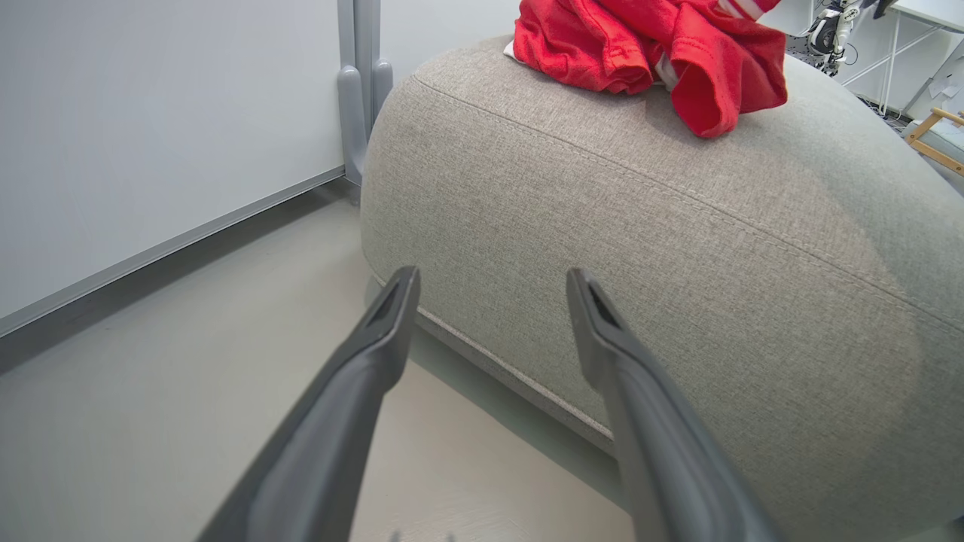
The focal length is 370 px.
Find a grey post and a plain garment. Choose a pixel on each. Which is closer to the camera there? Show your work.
Grey post: at (358, 90), depth ≈ 56.5 cm
Plain garment: at (579, 45), depth ≈ 27.0 cm
Comparison: 27.0 < 56.5
Closer: plain garment
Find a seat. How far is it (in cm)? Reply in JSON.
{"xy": [677, 263], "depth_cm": 23.2}
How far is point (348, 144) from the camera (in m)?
0.612
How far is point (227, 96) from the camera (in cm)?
42.2
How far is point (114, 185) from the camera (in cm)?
36.3
